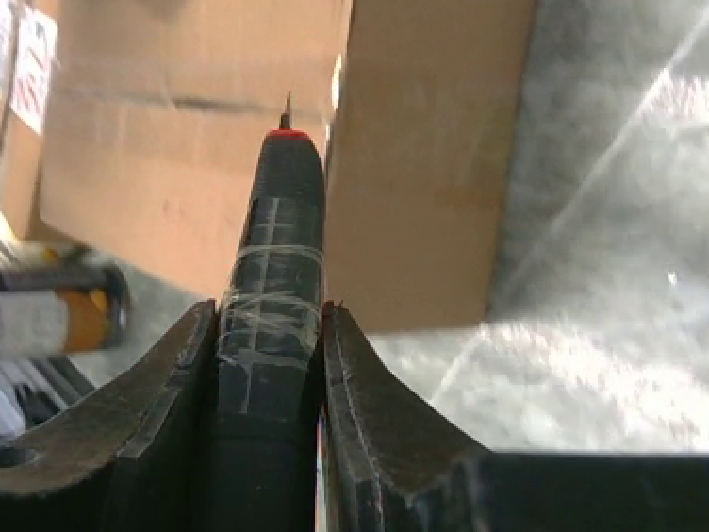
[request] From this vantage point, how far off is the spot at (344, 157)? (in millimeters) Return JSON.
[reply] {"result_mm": 258}
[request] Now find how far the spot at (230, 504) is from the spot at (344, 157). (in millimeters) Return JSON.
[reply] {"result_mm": 167}
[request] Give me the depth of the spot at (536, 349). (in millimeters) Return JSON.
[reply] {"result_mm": 320}
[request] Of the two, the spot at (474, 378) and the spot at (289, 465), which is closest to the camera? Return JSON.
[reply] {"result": "spot at (289, 465)"}
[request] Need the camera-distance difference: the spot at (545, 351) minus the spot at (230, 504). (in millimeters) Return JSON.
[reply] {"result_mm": 209}
